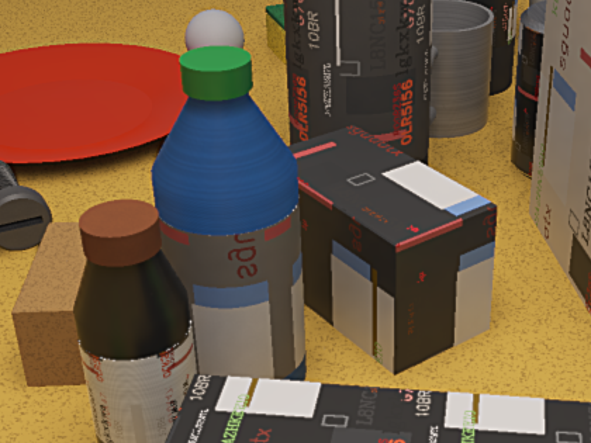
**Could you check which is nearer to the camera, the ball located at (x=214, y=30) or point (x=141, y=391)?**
Point (x=141, y=391)

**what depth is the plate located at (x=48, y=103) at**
Around 83.1cm

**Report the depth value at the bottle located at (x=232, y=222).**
Around 45.1cm

